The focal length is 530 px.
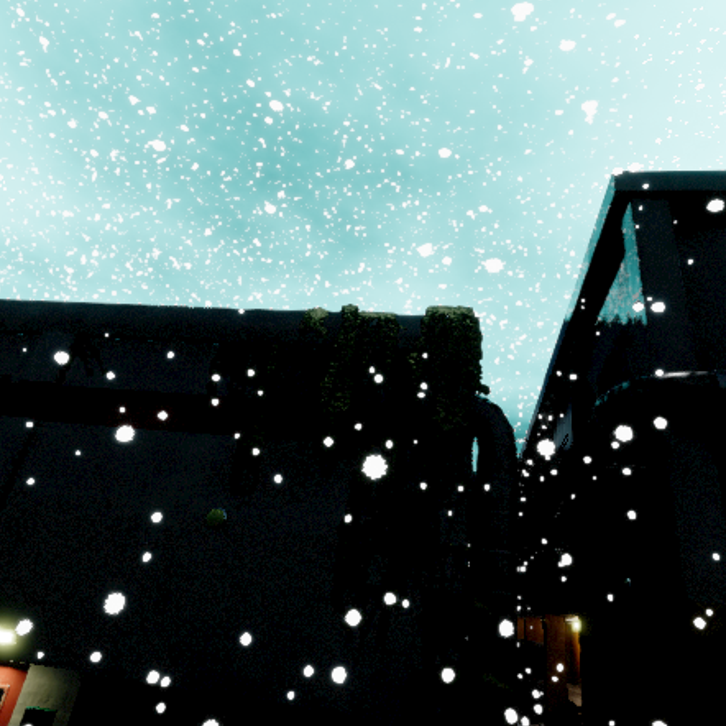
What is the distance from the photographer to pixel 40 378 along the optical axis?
14581 millimetres

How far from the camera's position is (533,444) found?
34.8 metres

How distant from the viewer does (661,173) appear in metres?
13.7

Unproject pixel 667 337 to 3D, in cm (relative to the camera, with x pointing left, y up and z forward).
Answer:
(-730, 65, 1208)

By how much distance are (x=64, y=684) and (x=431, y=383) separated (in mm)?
9741

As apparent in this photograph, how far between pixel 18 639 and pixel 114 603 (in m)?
9.02

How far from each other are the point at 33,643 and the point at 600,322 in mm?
18923

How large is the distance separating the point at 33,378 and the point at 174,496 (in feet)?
17.9

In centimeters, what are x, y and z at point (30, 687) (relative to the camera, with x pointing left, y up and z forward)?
(663, -644, 1158)

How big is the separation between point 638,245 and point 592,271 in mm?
3862

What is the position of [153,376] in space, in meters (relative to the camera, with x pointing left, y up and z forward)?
(5.43, -0.28, 14.26)

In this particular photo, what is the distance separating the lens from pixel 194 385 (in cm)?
1394

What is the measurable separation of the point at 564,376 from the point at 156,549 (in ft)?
63.3

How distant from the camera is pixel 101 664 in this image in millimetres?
11514

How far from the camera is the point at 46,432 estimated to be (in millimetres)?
14078

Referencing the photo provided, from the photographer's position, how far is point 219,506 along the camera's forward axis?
12.5m

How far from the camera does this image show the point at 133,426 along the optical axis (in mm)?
13724

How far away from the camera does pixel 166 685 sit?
34.7 feet
